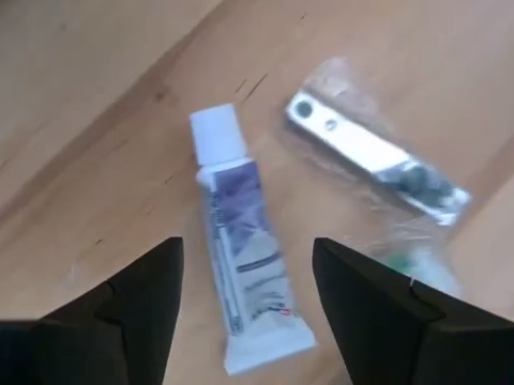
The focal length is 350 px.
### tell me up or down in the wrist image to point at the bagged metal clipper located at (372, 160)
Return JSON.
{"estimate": "up"}

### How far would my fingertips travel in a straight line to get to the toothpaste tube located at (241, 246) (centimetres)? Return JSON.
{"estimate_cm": 0.9}

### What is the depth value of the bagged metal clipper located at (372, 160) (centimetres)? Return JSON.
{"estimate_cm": 13.2}

